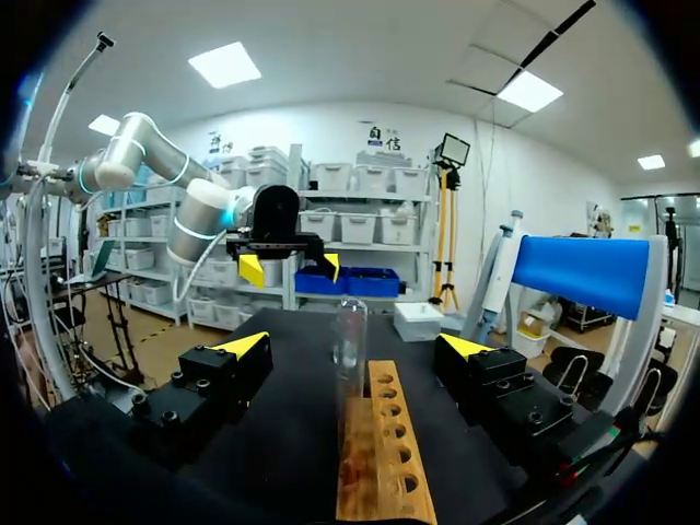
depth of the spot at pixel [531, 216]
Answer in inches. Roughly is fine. 92in
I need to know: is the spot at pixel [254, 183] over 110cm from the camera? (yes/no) yes
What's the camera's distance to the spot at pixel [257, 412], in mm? 256mm
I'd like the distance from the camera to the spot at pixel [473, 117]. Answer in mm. 2276mm
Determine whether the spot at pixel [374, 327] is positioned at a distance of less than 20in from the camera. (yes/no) no
